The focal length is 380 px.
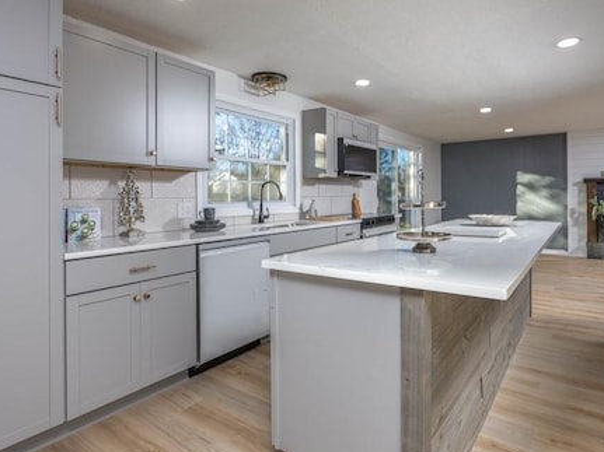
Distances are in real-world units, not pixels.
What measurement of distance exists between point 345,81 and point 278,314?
2623 mm

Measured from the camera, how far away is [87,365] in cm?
210

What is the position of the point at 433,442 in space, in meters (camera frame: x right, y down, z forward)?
(0.45, 0.72, 1.29)

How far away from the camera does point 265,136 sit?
386cm

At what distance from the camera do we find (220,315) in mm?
2722

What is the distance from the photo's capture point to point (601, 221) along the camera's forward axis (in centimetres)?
598

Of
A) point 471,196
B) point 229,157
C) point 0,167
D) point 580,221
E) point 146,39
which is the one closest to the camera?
point 0,167

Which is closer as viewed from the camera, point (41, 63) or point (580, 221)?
point (41, 63)

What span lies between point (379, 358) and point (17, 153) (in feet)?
5.75

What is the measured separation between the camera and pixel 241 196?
12.1 ft

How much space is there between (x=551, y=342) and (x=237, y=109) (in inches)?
128

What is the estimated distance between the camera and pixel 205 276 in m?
2.61

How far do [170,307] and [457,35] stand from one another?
2.54 m

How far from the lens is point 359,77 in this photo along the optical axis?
3.40 metres

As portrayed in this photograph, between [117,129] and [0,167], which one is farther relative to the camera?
[117,129]

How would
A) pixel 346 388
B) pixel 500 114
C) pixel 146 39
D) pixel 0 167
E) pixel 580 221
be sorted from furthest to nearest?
pixel 580 221 → pixel 500 114 → pixel 146 39 → pixel 0 167 → pixel 346 388

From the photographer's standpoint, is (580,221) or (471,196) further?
(471,196)

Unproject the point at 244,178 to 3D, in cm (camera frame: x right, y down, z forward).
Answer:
(-52, -46, 370)

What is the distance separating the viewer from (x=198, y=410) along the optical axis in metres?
2.25

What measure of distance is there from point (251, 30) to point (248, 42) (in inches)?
8.4

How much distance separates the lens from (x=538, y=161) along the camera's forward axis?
21.8ft

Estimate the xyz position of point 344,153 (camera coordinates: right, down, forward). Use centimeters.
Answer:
(49, -82, 419)

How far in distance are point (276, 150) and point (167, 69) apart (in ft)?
4.98
